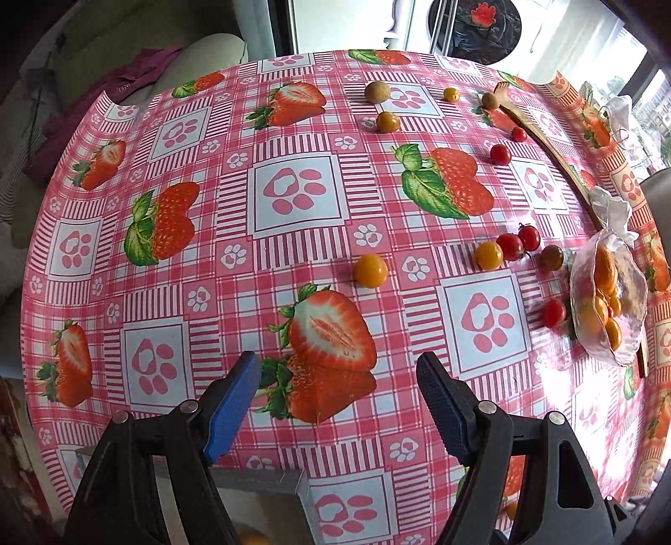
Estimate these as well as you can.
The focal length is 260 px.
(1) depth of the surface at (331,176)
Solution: 19.2cm
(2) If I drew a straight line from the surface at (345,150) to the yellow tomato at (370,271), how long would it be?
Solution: 11.7cm
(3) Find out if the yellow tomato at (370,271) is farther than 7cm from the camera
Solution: Yes
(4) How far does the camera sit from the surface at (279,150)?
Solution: 19.8cm
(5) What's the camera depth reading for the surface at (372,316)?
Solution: 16.6cm
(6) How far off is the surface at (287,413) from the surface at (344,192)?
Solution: 16.2cm
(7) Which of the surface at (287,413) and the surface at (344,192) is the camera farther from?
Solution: The surface at (344,192)
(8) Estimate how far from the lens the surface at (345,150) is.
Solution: 20.0cm
